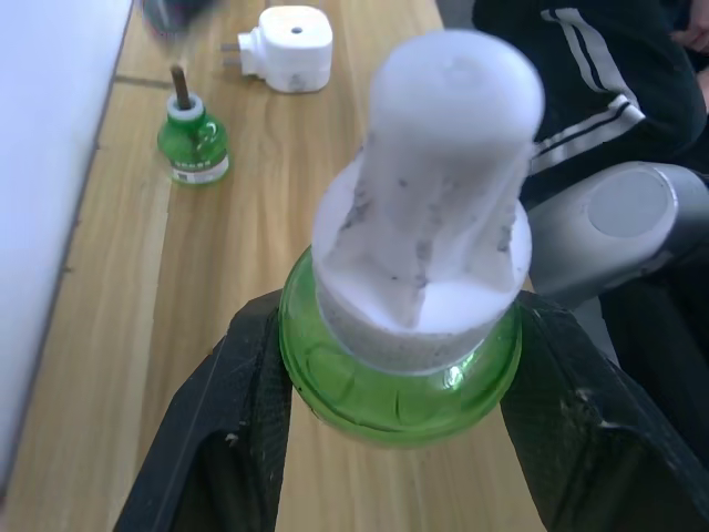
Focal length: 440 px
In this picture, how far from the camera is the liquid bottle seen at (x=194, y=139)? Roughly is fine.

26 cm

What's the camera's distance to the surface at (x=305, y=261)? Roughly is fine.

7 cm

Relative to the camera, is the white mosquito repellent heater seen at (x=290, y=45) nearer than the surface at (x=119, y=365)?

No

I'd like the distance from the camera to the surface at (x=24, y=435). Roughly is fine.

20 cm

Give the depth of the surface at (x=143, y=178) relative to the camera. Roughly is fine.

29 cm

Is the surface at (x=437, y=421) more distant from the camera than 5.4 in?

No

